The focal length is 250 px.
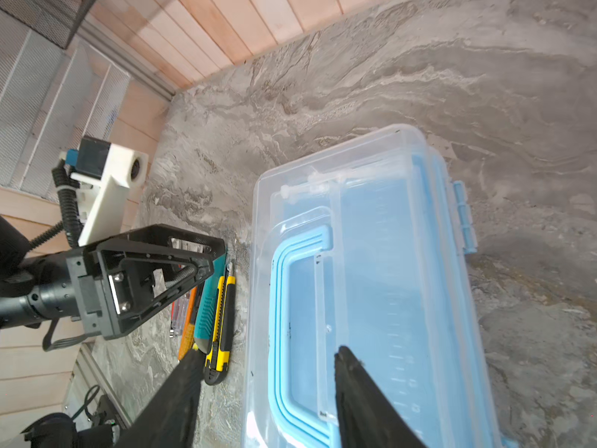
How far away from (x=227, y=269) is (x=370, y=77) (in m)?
0.334

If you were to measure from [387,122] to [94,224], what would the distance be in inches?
12.82

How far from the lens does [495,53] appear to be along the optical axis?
0.918 ft

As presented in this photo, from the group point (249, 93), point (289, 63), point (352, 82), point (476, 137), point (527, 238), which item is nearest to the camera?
point (527, 238)

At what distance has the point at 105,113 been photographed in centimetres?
52.8

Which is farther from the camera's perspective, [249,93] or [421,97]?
[249,93]

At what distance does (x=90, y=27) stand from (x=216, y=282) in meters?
0.662

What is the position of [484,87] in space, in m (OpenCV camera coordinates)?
(0.182, -0.127, 0.277)

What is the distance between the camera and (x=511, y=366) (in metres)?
0.217

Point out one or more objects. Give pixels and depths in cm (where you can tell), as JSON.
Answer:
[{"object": "yellow-black utility knife", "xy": [221, 322], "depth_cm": 36.2}, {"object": "handle", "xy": [282, 311]}]

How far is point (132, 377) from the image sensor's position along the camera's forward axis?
1.514 feet

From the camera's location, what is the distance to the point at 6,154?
17.03 inches

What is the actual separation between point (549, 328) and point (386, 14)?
377 mm

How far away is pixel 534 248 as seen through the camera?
22.9cm

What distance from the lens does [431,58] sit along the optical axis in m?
0.313

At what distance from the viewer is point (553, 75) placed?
9.93 inches

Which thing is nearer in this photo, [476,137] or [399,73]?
[476,137]

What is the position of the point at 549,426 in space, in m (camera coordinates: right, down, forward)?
(0.169, 0.129, 0.201)
